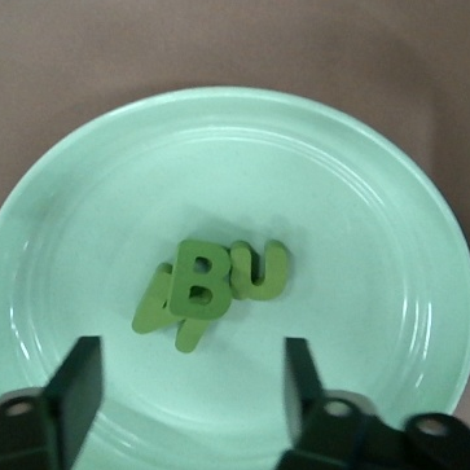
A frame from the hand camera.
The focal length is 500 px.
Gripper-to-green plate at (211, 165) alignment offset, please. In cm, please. right 0.6 / up 6.9
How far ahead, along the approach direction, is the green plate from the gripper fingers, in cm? 4.0
